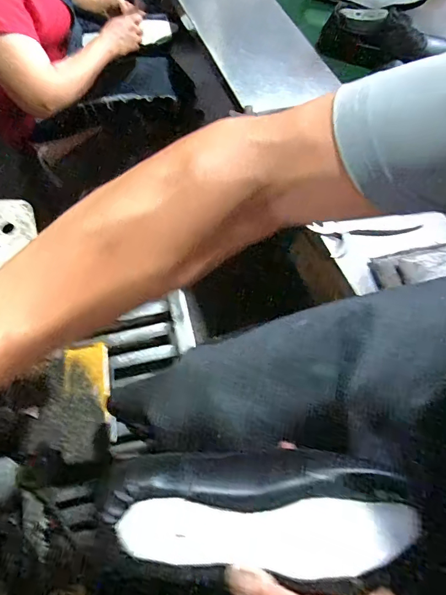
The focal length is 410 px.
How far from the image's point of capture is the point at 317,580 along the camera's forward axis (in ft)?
1.263

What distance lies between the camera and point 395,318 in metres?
0.559

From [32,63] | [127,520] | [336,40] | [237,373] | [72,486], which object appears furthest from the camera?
[72,486]

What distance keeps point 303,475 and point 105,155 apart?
3.270 ft

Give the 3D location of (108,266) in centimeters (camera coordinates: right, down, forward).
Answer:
(-6.2, -1.9, 21.2)

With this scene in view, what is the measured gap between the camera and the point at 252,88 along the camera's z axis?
32.04 inches

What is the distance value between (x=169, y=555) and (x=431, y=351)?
0.354m

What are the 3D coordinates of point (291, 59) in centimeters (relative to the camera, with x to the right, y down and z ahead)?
(15.2, -53.1, 82.7)

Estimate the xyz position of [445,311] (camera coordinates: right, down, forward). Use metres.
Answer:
(0.260, 0.002, 0.549)

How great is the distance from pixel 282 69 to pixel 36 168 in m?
0.748

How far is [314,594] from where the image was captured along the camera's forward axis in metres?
0.384

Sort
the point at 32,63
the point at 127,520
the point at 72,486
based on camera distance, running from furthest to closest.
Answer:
1. the point at 72,486
2. the point at 32,63
3. the point at 127,520

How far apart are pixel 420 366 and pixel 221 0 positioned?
0.907m

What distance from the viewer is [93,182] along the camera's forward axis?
3.814 feet

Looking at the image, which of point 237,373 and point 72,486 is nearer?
point 237,373

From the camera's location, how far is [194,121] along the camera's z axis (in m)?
1.110

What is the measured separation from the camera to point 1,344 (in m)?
0.202

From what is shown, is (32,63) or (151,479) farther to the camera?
(32,63)

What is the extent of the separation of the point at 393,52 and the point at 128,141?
2.300 feet

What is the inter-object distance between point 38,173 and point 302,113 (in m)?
1.096

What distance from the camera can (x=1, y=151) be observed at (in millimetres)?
1012

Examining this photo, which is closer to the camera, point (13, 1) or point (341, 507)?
point (341, 507)

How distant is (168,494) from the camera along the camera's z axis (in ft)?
1.249
